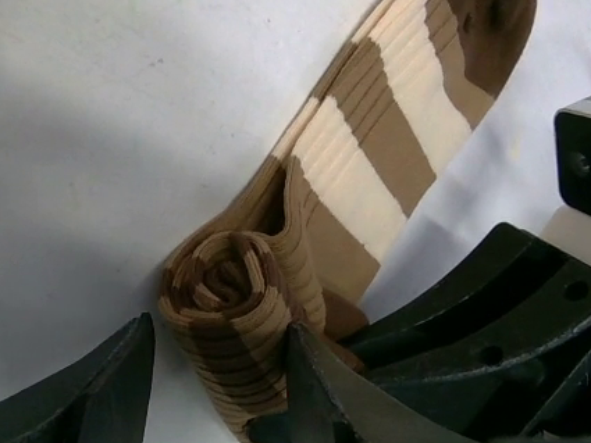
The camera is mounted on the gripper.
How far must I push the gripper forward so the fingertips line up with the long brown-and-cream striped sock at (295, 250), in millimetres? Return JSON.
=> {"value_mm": 30}
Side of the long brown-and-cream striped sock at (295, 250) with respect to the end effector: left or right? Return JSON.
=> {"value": "right"}
